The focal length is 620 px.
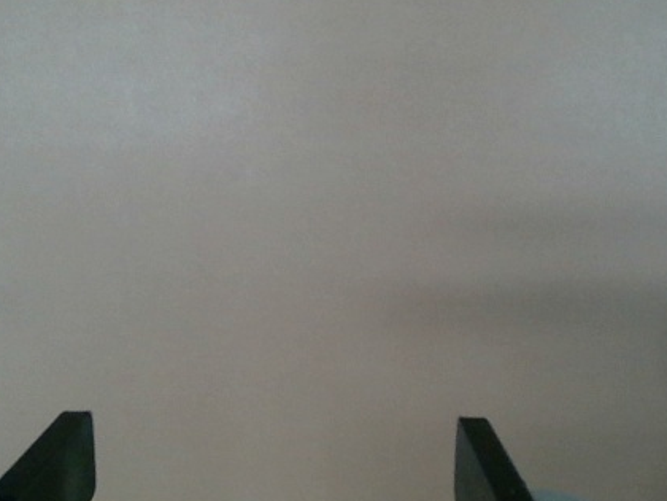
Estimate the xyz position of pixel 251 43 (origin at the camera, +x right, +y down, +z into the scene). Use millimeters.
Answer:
(-80, -202, 588)

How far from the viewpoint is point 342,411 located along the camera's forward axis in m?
0.653

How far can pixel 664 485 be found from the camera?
0.662 metres

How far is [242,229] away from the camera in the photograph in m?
0.620

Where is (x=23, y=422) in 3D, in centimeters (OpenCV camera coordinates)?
(-33.4, 18.4, 66.0)

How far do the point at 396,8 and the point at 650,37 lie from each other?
0.803 ft

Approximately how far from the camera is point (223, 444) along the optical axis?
0.661 meters

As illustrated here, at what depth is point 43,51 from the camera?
591 mm

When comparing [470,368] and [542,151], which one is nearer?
[542,151]

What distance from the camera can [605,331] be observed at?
0.635 m

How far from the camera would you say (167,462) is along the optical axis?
665mm

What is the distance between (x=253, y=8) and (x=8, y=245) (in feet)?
1.145

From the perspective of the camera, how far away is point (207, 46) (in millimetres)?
588

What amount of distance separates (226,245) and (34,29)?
287 mm

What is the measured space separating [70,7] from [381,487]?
1.919 ft

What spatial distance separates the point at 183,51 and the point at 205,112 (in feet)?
0.205

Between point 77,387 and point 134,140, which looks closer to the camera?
point 134,140

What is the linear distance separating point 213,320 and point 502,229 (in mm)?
307

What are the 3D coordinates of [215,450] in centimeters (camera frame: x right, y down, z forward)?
(-12.6, 21.2, 66.3)

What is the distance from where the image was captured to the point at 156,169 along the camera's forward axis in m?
0.610
